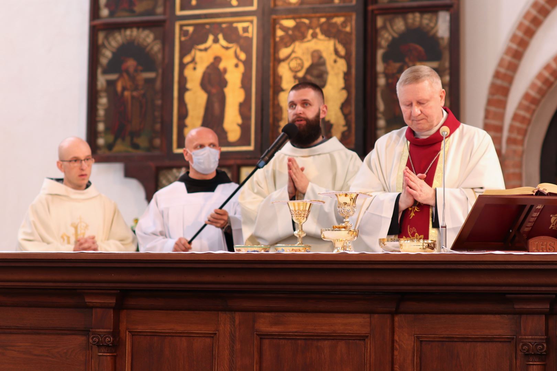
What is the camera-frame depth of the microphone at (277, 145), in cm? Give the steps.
Opposite edges: (296, 125), (256, 165)
Physical size parallel to the image plane ≈ 31.3 cm
Apparent size = √((296 − 256)² + (165 − 125)²) = 57 px
Focal length ≈ 1430 px
Distance from the camera = focal length × physical size ÷ apparent size = 1430 × 31.3 ÷ 57 = 785.2 cm
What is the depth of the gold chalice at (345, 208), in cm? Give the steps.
Opposite edges: (321, 194), (370, 195)
Physical size parallel to the image plane ≈ 21.5 cm
Apparent size = √((370 − 321)² + (195 − 194)²) = 49 px
Distance from the camera = focal length × physical size ÷ apparent size = 1430 × 21.5 ÷ 49 = 627.4 cm
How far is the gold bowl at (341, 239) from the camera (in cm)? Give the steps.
Opposite edges: (321, 235), (357, 236)
Physical size parallel to the image plane ≈ 15.5 cm
Apparent size = √((357 − 321)² + (236 − 235)²) = 36 px
Distance from the camera = focal length × physical size ÷ apparent size = 1430 × 15.5 ÷ 36 = 615.7 cm
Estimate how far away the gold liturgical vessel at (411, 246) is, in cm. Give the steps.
Opposite edges: (379, 244), (436, 246)
Physical size parallel to the image plane ≈ 23.3 cm
Apparent size = √((436 − 379)² + (246 − 244)²) = 57 px
Distance from the camera = focal length × physical size ÷ apparent size = 1430 × 23.3 ÷ 57 = 584.5 cm
